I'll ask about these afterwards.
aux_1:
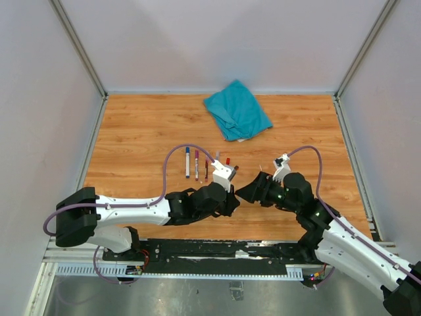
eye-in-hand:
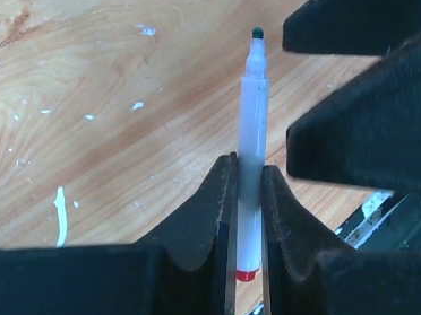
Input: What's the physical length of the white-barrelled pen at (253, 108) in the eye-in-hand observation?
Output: 8.7 cm
